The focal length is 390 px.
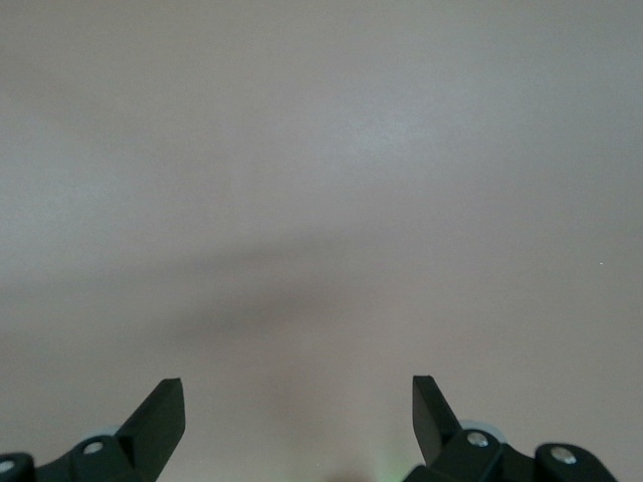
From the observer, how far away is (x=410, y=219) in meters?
0.628

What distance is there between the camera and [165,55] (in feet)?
1.952

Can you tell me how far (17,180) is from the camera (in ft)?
2.105

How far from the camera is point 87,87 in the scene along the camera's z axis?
607 mm

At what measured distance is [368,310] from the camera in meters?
0.652

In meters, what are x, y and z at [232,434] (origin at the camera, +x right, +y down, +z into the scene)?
(-0.166, 0.348, 0.701)

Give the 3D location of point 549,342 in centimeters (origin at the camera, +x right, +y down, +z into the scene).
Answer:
(37.8, 16.9, 64.8)

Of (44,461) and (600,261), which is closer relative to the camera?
(600,261)

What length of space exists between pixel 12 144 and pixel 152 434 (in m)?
0.708

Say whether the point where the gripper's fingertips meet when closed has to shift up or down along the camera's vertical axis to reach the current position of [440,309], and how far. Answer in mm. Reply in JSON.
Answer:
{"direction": "down", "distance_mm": 52}

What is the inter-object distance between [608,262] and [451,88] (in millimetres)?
378

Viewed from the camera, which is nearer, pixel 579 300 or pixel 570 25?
pixel 570 25

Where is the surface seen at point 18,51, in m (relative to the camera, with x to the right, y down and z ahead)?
(-0.477, -0.298, 0.603)

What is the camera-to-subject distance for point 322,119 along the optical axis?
60.7cm

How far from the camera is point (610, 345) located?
0.645 meters

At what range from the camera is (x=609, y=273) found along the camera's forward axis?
62.6 centimetres

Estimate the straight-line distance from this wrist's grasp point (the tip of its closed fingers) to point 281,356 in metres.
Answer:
0.530

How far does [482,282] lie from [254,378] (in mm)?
421

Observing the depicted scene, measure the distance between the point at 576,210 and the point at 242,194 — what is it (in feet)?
1.748

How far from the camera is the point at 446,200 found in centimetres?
62.0

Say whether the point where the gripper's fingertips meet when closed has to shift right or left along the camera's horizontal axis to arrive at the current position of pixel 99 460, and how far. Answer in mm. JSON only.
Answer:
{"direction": "left", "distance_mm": 50}

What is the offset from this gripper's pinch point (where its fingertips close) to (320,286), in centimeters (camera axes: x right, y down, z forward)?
(0.6, 1.4, 48.5)

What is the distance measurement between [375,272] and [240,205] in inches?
9.70

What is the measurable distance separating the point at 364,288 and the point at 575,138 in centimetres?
40.3
